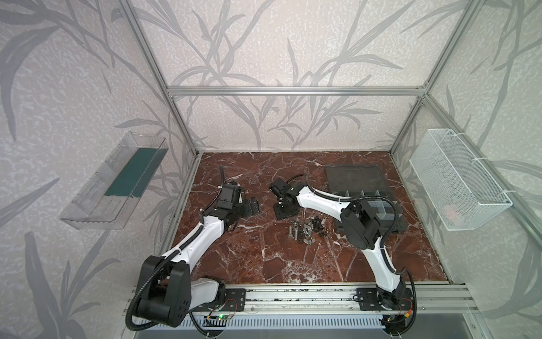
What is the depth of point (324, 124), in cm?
114.3
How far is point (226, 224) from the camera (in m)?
0.627
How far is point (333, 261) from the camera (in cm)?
84.5
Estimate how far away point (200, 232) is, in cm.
53.3
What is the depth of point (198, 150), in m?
1.268
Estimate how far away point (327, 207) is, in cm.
61.1
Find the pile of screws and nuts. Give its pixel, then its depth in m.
(305, 231), 0.912 m
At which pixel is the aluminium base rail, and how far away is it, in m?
(267, 296), 0.775 m
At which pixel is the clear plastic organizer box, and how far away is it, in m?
(350, 181), 1.104 m
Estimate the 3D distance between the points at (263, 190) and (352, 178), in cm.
48.0
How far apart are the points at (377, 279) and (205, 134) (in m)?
1.066
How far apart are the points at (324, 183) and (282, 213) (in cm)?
33.5
